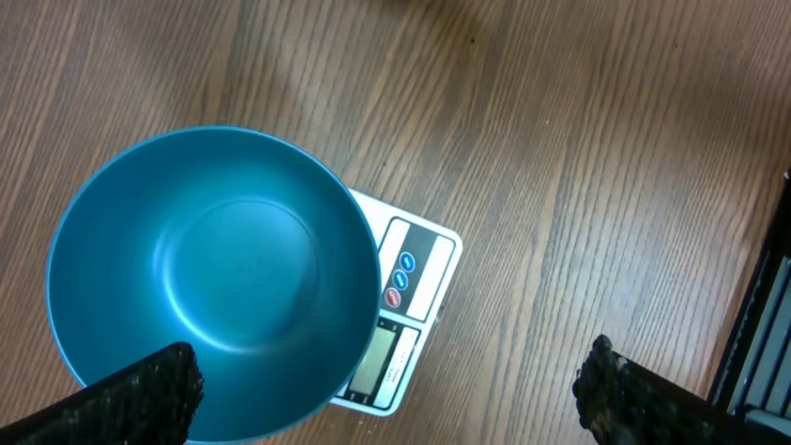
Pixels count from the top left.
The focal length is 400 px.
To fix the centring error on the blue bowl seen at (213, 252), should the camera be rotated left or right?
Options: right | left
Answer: left
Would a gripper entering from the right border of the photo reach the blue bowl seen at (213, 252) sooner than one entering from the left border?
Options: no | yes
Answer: no
